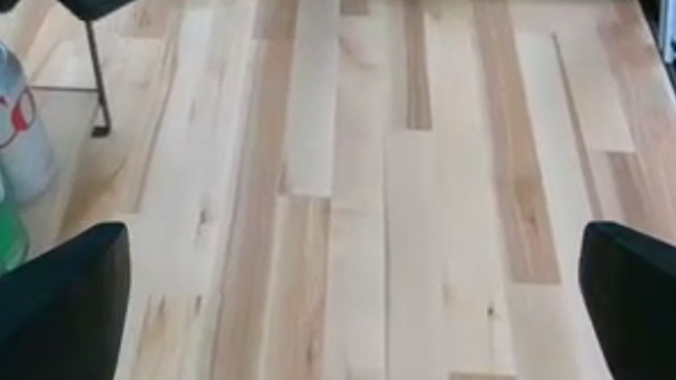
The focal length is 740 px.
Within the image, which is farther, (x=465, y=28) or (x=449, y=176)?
(x=465, y=28)

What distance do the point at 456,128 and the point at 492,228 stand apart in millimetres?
107

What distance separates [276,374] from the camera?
51.7 centimetres

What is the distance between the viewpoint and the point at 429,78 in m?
0.703

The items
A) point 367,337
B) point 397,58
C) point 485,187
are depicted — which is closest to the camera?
point 367,337

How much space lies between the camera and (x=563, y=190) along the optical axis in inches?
24.88

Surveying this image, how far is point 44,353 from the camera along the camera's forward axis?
3.05 inches

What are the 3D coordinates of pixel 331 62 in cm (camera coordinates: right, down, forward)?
(-0.7, -12.4, 70.9)

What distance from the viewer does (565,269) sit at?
58.5cm

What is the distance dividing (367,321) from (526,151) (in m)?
0.223

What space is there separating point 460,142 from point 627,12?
27.4cm

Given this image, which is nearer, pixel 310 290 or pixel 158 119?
pixel 310 290

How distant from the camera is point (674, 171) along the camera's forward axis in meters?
0.652

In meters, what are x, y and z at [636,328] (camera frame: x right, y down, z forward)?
(0.037, 0.017, 0.097)

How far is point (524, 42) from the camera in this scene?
2.442 ft

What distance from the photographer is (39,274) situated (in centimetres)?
8.5

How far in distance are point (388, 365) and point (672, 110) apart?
1.239 feet

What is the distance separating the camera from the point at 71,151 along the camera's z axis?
574 mm

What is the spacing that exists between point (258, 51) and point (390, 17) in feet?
0.478

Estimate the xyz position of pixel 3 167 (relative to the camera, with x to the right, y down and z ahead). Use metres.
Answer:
(-0.234, -0.016, 0.500)

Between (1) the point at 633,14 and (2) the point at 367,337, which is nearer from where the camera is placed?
(2) the point at 367,337

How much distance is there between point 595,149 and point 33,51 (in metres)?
0.535

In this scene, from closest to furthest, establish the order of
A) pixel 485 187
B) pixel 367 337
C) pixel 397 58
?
1. pixel 367 337
2. pixel 485 187
3. pixel 397 58
